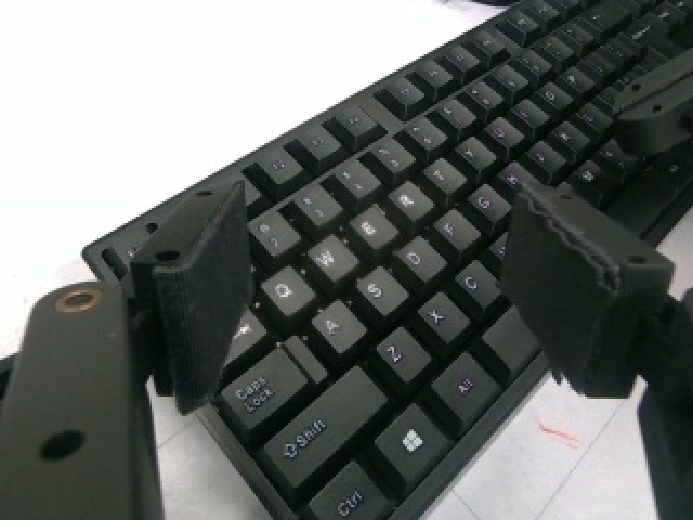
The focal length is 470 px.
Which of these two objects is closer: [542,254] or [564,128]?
[542,254]

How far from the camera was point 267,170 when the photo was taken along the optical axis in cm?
16.8

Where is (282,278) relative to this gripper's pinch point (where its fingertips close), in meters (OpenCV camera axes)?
(-0.025, 0.010, 0.042)

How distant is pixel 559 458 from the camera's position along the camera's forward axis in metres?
0.15

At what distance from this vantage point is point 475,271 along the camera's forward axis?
0.16 m

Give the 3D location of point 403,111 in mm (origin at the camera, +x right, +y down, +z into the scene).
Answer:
(24, -61, 193)

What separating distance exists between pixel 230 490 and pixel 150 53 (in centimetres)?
19.3

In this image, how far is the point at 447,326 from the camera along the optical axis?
0.489ft

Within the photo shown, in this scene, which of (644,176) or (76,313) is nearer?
(76,313)

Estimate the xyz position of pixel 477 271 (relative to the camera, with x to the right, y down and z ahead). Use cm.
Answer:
(4.5, 0.4, 16.0)

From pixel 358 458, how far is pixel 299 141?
112 millimetres

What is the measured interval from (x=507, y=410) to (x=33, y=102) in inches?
8.62

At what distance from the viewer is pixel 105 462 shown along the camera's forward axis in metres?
0.05

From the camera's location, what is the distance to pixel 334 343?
0.463 feet

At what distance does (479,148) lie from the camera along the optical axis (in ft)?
0.61

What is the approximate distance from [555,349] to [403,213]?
86mm

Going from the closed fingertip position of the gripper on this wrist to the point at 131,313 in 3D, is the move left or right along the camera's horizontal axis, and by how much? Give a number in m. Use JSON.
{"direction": "left", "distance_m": 0.040}

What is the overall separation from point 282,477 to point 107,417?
80 mm

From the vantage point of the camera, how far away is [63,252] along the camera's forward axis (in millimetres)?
165

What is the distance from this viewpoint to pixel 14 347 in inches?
5.81

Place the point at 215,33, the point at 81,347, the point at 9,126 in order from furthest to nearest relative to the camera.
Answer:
1. the point at 215,33
2. the point at 9,126
3. the point at 81,347

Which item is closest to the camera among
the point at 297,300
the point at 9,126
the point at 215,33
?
the point at 297,300

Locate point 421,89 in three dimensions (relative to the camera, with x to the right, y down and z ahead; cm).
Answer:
(3.2, -7.4, 20.4)

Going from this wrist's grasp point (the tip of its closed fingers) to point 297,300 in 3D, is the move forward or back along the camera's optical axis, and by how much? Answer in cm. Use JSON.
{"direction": "forward", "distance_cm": 3.9}

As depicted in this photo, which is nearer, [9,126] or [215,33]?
[9,126]

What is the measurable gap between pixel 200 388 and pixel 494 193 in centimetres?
13.3

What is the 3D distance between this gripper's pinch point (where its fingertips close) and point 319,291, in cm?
5.0
